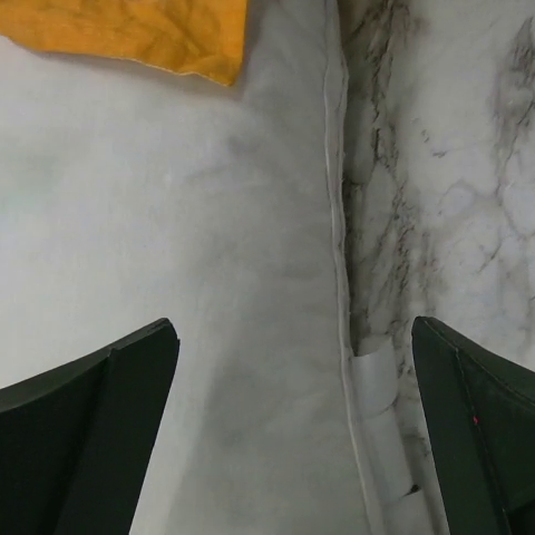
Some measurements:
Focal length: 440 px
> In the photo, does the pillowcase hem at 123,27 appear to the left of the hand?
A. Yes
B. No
A
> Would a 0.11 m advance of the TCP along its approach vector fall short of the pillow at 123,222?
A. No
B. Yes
A
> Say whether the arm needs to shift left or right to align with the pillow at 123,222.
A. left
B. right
A
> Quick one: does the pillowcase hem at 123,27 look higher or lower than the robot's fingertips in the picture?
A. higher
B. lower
A
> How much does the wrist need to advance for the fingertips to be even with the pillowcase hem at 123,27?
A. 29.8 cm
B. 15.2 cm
B
